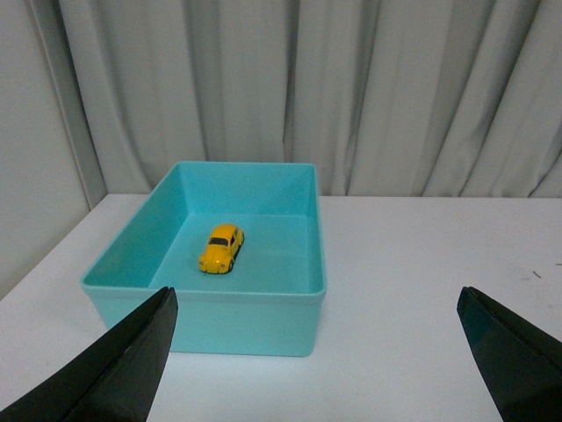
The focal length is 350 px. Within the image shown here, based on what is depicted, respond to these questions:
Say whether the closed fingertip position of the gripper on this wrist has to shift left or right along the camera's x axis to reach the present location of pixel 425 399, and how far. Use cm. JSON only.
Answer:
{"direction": "right", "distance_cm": 13.4}

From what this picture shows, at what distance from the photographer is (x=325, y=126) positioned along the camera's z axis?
596 mm

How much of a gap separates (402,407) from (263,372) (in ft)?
0.460

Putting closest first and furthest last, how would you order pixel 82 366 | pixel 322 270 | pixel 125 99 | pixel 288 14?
1. pixel 82 366
2. pixel 322 270
3. pixel 288 14
4. pixel 125 99

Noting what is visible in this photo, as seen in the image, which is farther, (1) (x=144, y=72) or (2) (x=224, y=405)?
(1) (x=144, y=72)

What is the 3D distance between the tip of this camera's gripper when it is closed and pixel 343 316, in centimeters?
35.1

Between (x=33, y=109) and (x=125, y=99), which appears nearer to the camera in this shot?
(x=33, y=109)

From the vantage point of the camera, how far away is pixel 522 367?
0.078 metres

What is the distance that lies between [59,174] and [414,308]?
1.899ft

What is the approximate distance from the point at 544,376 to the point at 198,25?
57.9 cm

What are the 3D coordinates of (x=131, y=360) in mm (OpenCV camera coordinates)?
(-32, 31, 75)

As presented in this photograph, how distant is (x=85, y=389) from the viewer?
63mm

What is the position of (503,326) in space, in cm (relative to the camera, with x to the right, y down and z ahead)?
(5.3, 2.6, 8.2)

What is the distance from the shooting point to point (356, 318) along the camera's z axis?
1.404 feet

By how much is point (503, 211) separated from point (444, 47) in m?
0.335

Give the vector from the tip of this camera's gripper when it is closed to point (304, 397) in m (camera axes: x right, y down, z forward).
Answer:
(0.014, 0.157, 0.240)

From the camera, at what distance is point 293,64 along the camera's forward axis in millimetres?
550

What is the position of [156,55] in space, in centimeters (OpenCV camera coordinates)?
(-19.2, -24.8, 53.9)

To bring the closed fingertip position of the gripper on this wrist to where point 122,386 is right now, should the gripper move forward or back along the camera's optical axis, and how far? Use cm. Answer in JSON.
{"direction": "back", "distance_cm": 2.9}

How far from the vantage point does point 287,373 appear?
365 millimetres

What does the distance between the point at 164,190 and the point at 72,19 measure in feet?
0.935

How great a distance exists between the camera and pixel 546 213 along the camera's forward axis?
2.177 ft

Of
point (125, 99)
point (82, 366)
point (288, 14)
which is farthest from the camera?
point (125, 99)

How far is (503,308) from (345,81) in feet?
1.705

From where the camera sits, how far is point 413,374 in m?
0.365

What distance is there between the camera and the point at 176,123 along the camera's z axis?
0.597 meters

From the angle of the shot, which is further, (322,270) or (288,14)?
(288,14)
